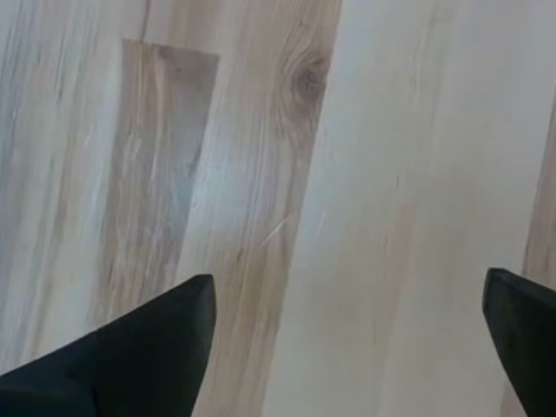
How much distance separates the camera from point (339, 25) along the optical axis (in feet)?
0.584

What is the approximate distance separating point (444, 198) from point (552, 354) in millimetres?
101

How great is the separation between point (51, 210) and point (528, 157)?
191 mm

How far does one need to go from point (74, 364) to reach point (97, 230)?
13.0cm

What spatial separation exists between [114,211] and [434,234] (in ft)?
0.418

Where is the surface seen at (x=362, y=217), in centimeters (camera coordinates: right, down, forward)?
(3.3, 0.4, 17.6)

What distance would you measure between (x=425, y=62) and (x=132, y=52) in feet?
0.383

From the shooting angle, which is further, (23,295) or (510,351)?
(23,295)

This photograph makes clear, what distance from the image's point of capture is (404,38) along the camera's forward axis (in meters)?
0.175

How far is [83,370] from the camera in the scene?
6.3cm

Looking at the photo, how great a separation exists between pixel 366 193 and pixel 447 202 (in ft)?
0.104

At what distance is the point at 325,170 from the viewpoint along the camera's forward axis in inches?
6.99

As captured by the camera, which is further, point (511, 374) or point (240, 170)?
point (240, 170)

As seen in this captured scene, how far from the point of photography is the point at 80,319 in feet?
0.614

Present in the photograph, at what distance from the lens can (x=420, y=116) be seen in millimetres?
174

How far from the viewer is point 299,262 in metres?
0.178

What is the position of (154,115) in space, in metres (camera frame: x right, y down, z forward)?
(-0.049, -0.037, 0.185)

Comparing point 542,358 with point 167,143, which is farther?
point 167,143

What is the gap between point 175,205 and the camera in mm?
184

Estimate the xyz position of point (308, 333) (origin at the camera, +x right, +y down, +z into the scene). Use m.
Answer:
(0.012, 0.049, 0.177)

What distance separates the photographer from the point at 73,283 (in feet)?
0.615
